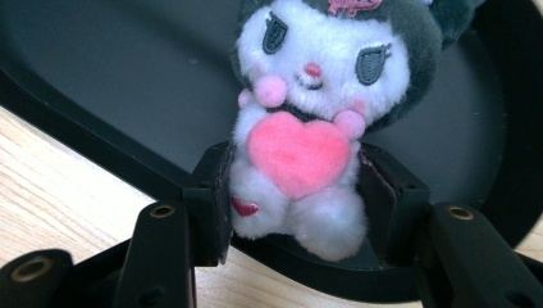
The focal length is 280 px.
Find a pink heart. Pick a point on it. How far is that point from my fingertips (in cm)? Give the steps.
Where the fingertips would meet: pixel (293, 170), depth: about 11.2 cm
Pink heart: pixel (299, 150), depth: about 7.2 cm
Ahead = object depth - fingertip depth = 7.2 - 11.2 = -4.0 cm
Right of the fingertips: about -0.2 cm
Down from the fingertips: about -0.7 cm
Distance = sqrt(ahead^2 + right^2 + down^2) = sqrt((-4.0)^2 + (-0.2)^2 + (-0.7)^2) = 4.1 cm
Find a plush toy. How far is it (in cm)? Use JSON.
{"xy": [336, 57], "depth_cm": 7.1}
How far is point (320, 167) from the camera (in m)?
0.07
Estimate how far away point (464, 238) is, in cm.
5.8
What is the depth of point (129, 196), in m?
0.14
